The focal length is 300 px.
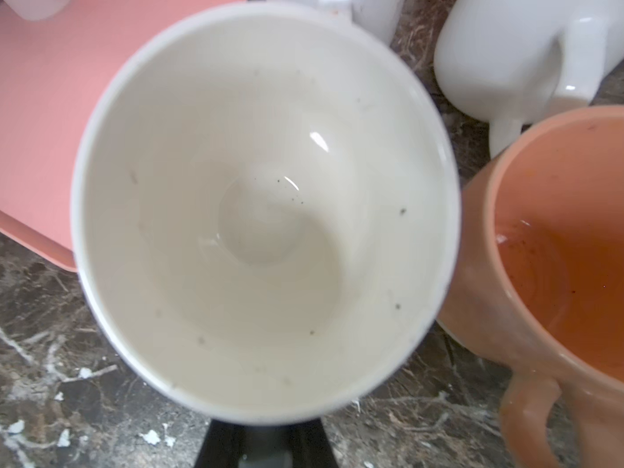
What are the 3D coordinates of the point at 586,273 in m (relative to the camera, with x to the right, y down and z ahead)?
(0.141, 0.019, 0.182)

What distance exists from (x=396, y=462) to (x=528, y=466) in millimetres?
71

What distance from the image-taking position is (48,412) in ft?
0.596

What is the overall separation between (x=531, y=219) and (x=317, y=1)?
0.165 m

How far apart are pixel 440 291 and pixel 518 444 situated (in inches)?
4.47

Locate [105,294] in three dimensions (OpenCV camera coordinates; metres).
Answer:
(-0.043, 0.012, 0.056)

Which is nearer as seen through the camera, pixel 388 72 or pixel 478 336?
pixel 388 72

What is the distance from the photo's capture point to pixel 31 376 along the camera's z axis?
0.613 ft

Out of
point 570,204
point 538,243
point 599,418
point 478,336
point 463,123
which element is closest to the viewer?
point 599,418

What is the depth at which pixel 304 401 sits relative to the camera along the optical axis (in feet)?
0.206

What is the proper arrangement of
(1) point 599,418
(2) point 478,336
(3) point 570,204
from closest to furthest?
(1) point 599,418 < (2) point 478,336 < (3) point 570,204

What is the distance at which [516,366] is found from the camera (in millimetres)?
136

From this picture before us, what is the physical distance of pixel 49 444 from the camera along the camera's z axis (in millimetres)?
178

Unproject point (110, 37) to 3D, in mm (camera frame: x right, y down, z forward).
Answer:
(-189, -174, 250)

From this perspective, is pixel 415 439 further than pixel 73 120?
No

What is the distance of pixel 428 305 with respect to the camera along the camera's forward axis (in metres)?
0.066

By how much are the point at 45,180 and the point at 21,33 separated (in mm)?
169

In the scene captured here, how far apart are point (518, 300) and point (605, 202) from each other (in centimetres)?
8.9

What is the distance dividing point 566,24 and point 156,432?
298 millimetres

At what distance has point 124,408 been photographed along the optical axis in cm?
18.3

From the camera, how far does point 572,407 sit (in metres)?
0.113

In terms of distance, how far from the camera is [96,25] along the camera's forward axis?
0.834ft
